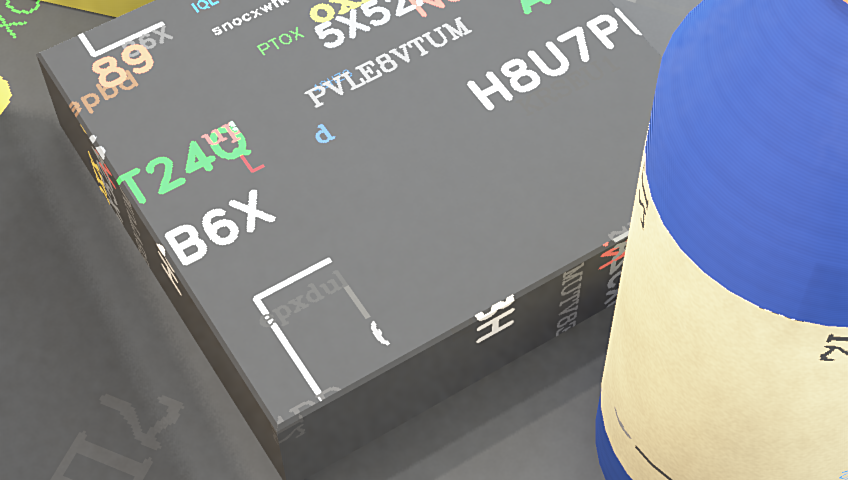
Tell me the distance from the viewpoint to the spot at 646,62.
Along the camera's viewing axis, the spot at 646,62 is 32.5 cm out.

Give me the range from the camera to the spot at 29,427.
The camera sees the spot at 29,427 at a depth of 30.9 cm.

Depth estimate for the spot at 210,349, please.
The spot at 210,349 sits 30.5 cm from the camera.

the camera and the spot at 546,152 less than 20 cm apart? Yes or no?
No.

